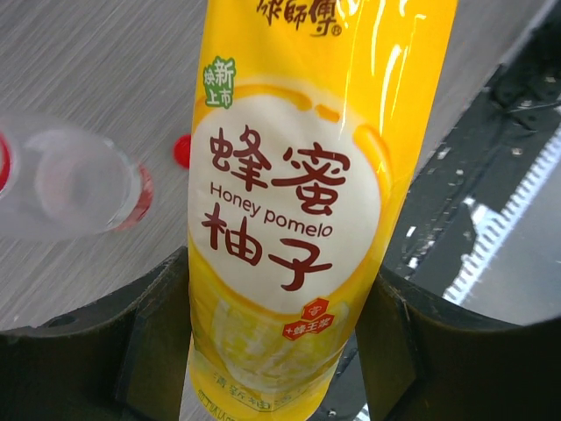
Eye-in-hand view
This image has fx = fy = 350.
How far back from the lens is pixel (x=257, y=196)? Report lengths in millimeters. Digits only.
80
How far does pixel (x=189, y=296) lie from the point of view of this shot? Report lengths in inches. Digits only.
4.8
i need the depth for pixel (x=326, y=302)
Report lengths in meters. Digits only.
0.091
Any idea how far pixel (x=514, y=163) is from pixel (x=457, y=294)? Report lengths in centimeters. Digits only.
16.4
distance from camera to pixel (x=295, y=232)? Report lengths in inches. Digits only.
3.2
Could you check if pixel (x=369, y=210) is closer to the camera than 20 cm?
Yes
